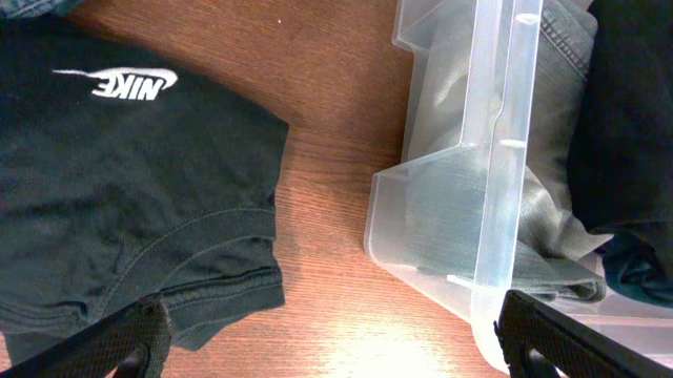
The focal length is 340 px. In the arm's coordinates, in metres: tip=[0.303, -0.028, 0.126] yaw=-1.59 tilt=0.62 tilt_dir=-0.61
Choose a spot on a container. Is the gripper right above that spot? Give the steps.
Container: at (449, 193)
Going straight down, the gripper lands at: (263, 252)
Gap right in the image ≈ 0.077 m
Gap up in the image ≈ 0.035 m
Image right, in the arm's axes = (cos(yaw), sin(yaw)) = (cos(-1.59), sin(-1.59)) = (-0.019, -1.000)
Image up, in the arm's axes = (-sin(yaw), cos(yaw)) = (1.000, -0.019)
Move = gap right * image right + gap up * image up = 0.077 * (-0.019, -1.000) + 0.035 * (1.000, -0.019) = (0.034, -0.078) m
New position = tip + move = (0.303, -0.028) + (0.034, -0.078) = (0.337, -0.106) m
Distance to move = sqrt(0.034^2 + (-0.078)^2) = 0.085 m
Lined up (within 0.02 m)? 0.085 >= 0.02, so no
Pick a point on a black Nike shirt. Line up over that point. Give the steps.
Black Nike shirt: at (141, 152)
Going straight down, the gripper lands at: (263, 252)
Gap right in the image ≈ -0.065 m
Gap up in the image ≈ 0.055 m
Image right, in the arm's axes = (cos(yaw), sin(yaw)) = (cos(-1.59), sin(-1.59)) = (-0.019, -1.000)
Image up, in the arm's axes = (-sin(yaw), cos(yaw)) = (1.000, -0.019)
Move = gap right * image right + gap up * image up = -0.065 * (-0.019, -1.000) + 0.055 * (1.000, -0.019) = (0.056, 0.064) m
New position = tip + move = (0.303, -0.028) + (0.056, 0.064) = (0.359, 0.036) m
Distance to move = sqrt(0.056^2 + 0.064^2) = 0.085 m
Lined up before the move (within 0.02 m)? 0.085 >= 0.02, so no
